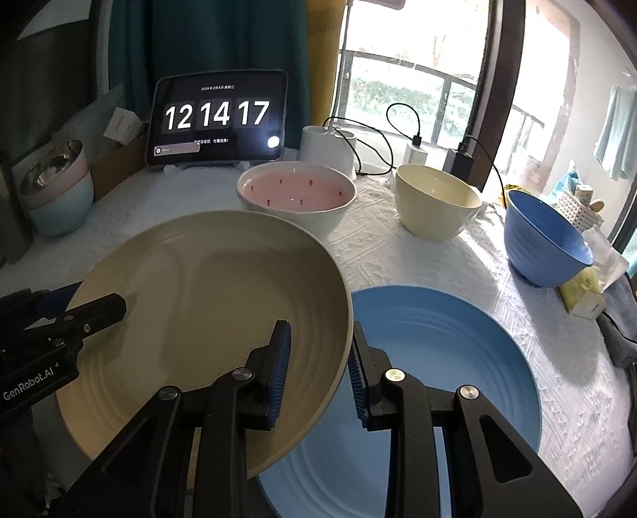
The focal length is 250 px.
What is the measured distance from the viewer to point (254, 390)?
7.3 centimetres

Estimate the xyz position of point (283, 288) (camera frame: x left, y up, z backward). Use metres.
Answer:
(0.022, -0.018, -0.153)

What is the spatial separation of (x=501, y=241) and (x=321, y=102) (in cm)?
38.4

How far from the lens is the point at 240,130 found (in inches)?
14.04

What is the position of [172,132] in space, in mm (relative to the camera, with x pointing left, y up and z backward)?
(247, 215, -331)

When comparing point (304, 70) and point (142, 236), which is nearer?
point (142, 236)

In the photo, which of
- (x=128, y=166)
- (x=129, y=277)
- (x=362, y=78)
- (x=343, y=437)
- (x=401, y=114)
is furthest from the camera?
(x=401, y=114)

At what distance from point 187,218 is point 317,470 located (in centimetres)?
19.8

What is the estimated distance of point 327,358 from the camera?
109mm

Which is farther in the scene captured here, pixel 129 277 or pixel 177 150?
pixel 177 150

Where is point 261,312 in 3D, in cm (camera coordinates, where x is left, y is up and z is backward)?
(3.5, -3.2, -14.6)

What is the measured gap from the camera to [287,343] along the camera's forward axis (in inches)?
4.26

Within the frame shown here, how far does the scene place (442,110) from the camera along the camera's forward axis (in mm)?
1481

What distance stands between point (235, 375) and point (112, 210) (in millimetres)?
341

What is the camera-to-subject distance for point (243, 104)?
0.346 metres

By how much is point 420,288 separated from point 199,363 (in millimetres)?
163

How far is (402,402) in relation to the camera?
64mm

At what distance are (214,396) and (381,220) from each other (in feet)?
0.941

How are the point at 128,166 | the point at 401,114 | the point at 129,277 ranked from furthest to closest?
the point at 401,114 > the point at 128,166 > the point at 129,277

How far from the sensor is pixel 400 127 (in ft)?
5.594

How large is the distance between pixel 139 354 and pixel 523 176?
2.365 meters

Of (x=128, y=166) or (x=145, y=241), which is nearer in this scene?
(x=145, y=241)

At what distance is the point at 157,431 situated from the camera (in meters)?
0.047
